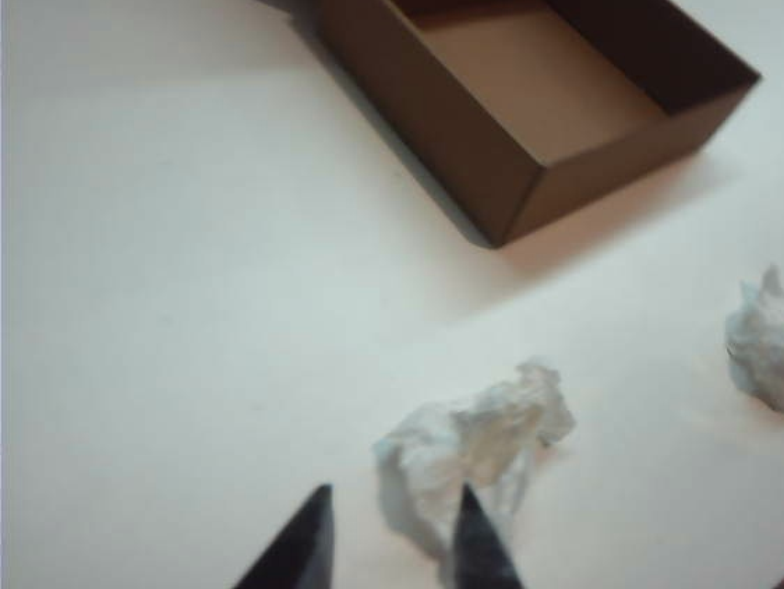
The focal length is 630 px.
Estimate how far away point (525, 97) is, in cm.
41.4
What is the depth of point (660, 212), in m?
0.388
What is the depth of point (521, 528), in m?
0.247
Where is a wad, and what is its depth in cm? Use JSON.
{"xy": [481, 443], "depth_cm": 23.7}
